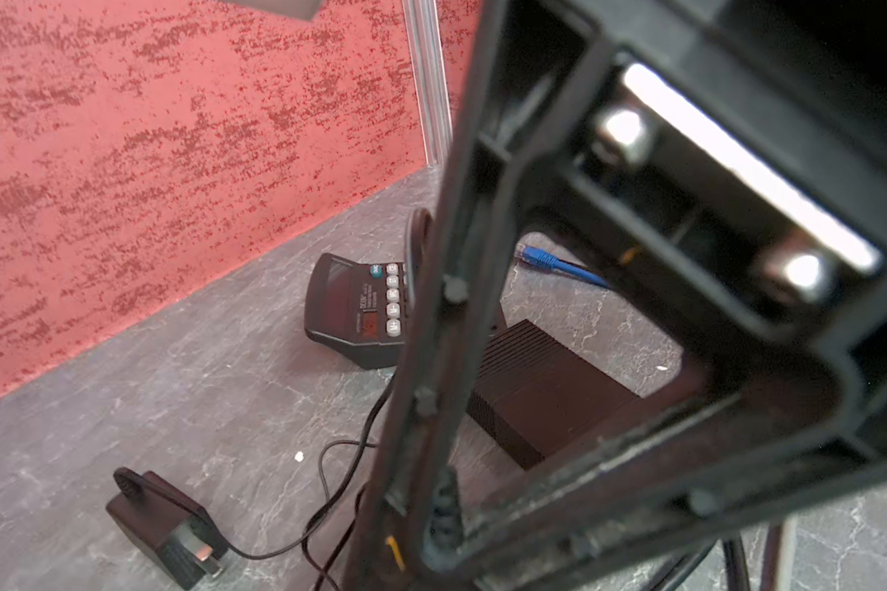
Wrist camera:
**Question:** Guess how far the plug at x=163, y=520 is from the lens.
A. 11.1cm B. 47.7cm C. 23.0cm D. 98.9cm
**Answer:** C.

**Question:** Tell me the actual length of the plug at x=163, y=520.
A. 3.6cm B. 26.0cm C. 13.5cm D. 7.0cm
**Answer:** D.

